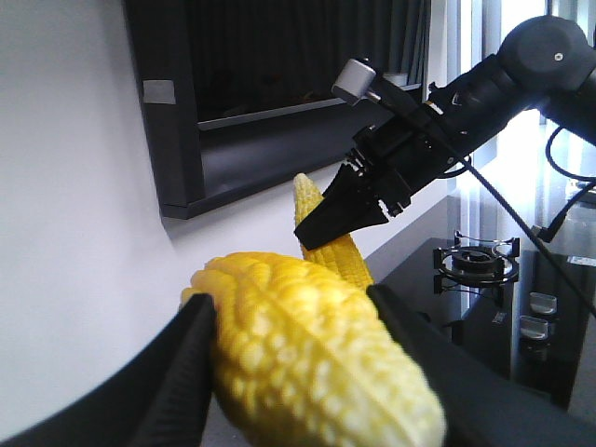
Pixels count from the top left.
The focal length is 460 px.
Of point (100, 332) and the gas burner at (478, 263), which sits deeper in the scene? the gas burner at (478, 263)
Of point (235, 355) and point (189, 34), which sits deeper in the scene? point (189, 34)
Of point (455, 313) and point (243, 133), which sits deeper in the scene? point (455, 313)
